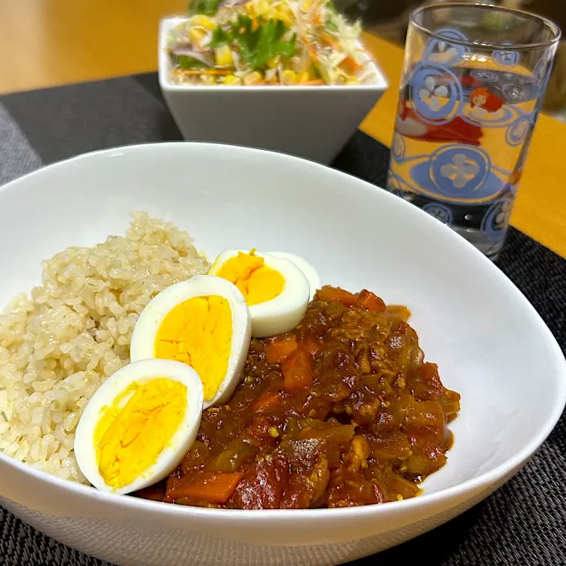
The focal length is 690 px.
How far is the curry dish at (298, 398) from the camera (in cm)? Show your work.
Edges: (139, 493), (457, 394)
True size ≈ 11.0 cm
Apparent size = √((457 − 139)² + (493 − 394)²) = 333 px
Distance from the camera = focal length × true size / apparent size = 690 × 11.0 / 333 = 22.8 cm
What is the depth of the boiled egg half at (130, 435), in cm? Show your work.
Edges: (135, 361), (135, 491)
True size ≈ 4.1 cm
Apparent size = 491 − 361 = 130 px
Distance from the camera = focal length × true size / apparent size = 690 × 4.1 / 130 = 21.8 cm
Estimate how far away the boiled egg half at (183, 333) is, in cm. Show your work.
Edges: (203, 275), (206, 407)
True size ≈ 4.9 cm
Apparent size = √((206 − 203)² + (407 − 275)²) = 132 px
Distance from the camera = focal length × true size / apparent size = 690 × 4.9 / 132 = 25.6 cm
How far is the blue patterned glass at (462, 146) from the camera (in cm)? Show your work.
Edges: (537, 15), (475, 247)
True size ≈ 11.0 cm
Apparent size = √((537 − 475)² + (247 − 15)²) = 240 px
Distance from the camera = focal length × true size / apparent size = 690 × 11.0 / 240 = 31.6 cm
